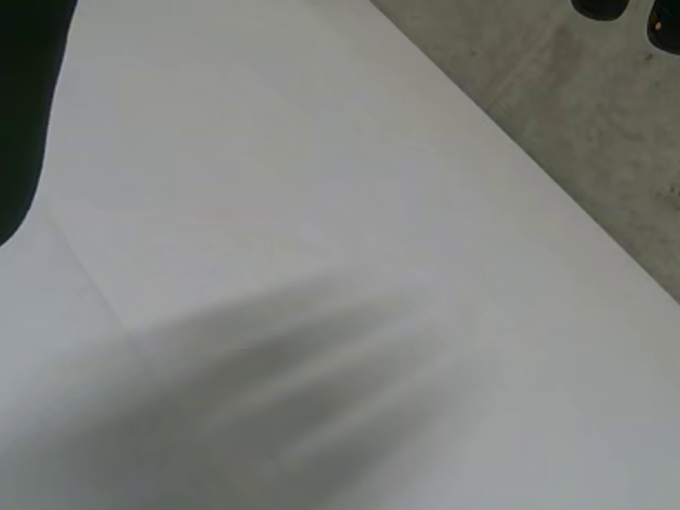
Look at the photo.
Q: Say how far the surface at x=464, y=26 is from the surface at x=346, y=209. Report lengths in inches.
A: About 16.5 in, straight-line.
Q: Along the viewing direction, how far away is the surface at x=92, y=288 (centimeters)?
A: I'd estimate 25.5 cm.
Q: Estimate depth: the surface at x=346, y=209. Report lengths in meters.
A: Around 0.399 m.
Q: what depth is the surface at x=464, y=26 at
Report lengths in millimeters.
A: Depth: 727 mm.
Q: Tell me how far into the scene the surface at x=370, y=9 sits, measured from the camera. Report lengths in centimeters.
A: I'd say 76.4 cm.
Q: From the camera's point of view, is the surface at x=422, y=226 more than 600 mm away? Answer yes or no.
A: no
